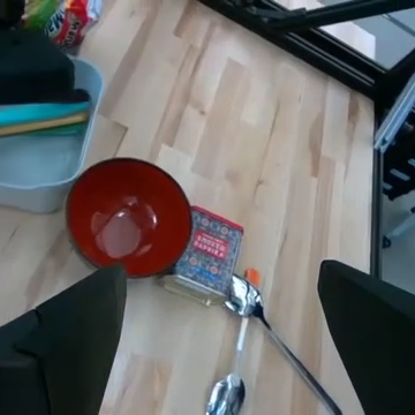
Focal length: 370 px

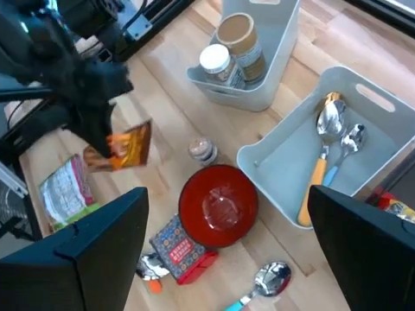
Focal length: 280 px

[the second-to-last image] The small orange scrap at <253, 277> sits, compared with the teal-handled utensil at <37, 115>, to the right in the photo.
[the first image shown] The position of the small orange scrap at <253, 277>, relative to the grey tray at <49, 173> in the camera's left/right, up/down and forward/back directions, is 0.216 metres right, 0.113 metres down and 0.040 metres forward.
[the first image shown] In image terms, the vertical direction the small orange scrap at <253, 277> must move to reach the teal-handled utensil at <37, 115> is up.
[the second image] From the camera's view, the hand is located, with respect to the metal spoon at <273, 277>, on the left.
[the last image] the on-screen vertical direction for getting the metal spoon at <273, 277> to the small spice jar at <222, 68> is up
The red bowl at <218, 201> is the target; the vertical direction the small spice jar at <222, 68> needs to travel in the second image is down.
